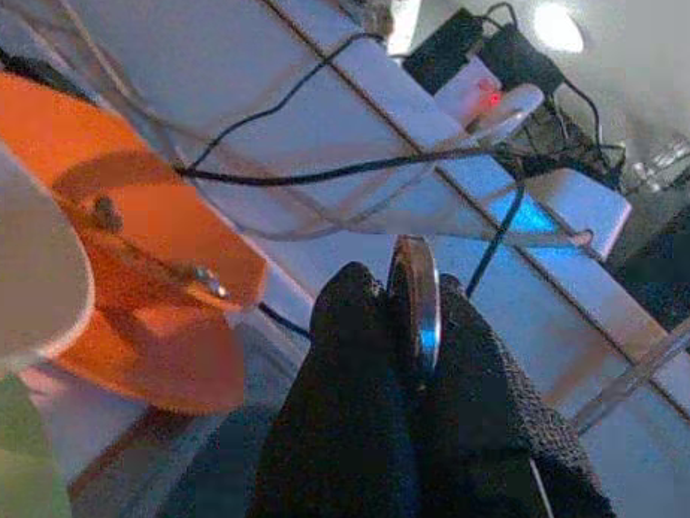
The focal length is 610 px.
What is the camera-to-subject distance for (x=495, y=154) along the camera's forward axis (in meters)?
0.510

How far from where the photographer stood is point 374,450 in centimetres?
6.1

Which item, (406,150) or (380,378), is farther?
(406,150)

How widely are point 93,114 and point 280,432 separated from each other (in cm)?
39.2

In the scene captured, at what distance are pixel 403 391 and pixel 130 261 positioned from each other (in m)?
0.247

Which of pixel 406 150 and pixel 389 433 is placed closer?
pixel 389 433

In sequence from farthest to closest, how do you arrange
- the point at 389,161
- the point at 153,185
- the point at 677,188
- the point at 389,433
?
1. the point at 677,188
2. the point at 389,161
3. the point at 153,185
4. the point at 389,433

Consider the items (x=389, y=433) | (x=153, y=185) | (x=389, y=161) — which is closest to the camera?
(x=389, y=433)

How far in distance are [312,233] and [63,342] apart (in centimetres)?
38.2

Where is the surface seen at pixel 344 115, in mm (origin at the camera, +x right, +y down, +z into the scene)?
(-1, -121, 507)

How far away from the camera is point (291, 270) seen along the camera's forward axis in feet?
1.769

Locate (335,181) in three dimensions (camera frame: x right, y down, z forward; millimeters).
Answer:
(-9, -67, 518)

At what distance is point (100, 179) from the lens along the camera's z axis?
0.396 meters

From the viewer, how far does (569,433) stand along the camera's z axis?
6.7 cm

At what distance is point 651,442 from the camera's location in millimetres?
545

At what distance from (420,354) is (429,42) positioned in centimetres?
53.1

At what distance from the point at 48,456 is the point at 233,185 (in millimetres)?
348

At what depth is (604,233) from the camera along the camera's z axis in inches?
18.32

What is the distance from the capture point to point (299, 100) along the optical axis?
50.8 centimetres

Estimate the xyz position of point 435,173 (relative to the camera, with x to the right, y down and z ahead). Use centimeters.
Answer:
(7.7, -7.2, 51.3)

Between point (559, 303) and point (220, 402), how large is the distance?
1.061 ft

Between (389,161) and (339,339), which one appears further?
(389,161)

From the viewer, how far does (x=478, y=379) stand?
0.070 metres
